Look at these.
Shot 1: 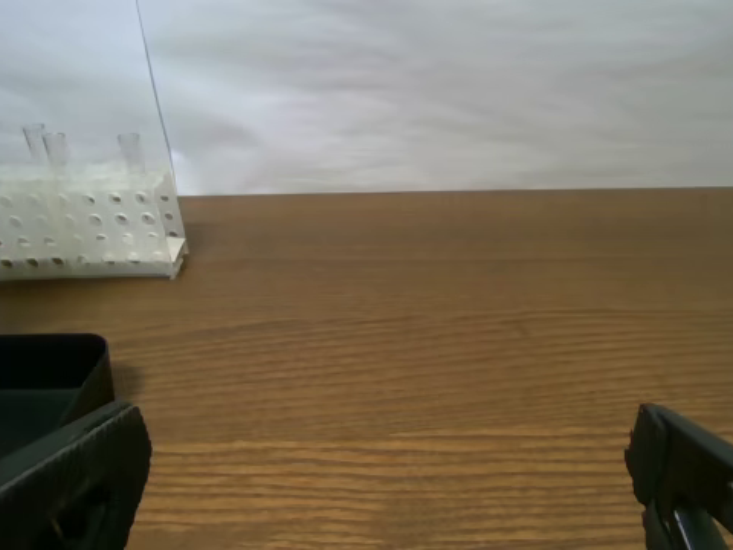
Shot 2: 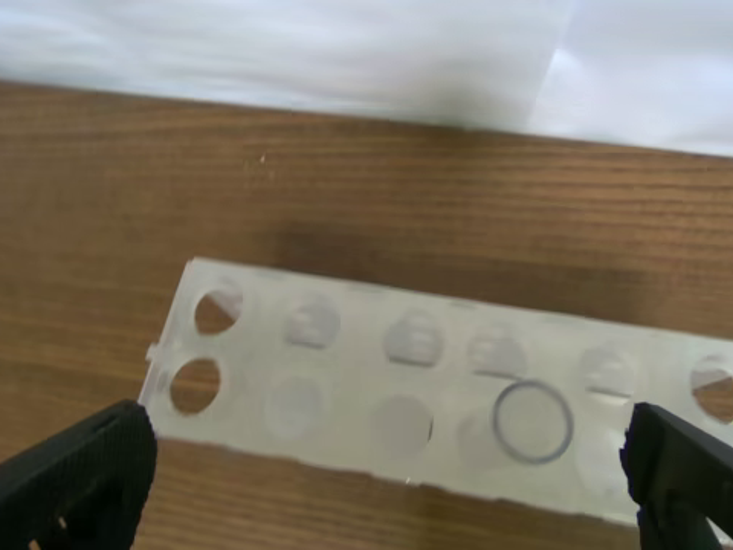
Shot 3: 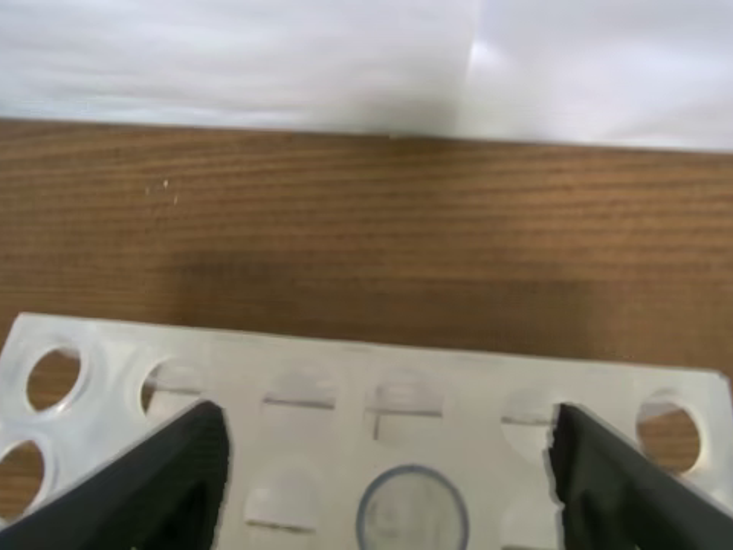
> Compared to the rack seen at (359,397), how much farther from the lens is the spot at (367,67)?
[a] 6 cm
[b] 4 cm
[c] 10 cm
c
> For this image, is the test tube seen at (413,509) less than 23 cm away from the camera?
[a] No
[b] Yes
b
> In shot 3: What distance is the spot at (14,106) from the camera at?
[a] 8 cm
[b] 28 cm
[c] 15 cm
b
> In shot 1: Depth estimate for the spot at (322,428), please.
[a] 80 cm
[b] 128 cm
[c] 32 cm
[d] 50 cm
c
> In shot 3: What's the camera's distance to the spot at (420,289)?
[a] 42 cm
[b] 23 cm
b
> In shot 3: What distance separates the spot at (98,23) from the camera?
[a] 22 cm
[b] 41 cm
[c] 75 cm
a
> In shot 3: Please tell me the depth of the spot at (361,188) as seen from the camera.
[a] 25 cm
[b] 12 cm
a
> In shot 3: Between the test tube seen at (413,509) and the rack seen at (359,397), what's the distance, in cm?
3 cm
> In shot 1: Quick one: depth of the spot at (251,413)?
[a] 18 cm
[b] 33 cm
b
